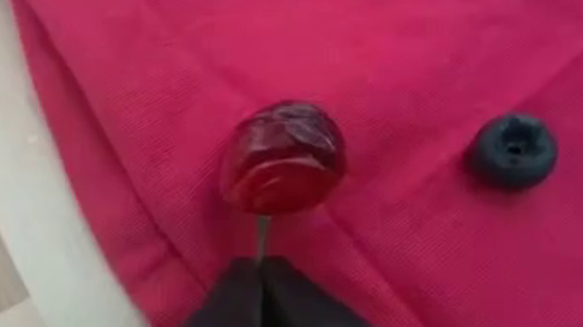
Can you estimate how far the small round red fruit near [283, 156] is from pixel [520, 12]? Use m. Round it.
0.08
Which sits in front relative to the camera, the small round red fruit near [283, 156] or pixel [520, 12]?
small round red fruit near [283, 156]
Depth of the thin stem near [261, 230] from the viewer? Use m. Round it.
0.11
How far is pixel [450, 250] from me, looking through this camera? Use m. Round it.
0.11
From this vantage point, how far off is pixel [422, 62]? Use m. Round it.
0.13
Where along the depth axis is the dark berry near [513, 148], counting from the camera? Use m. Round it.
0.12
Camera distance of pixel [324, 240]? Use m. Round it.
0.11
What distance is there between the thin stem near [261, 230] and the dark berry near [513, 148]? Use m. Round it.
0.05
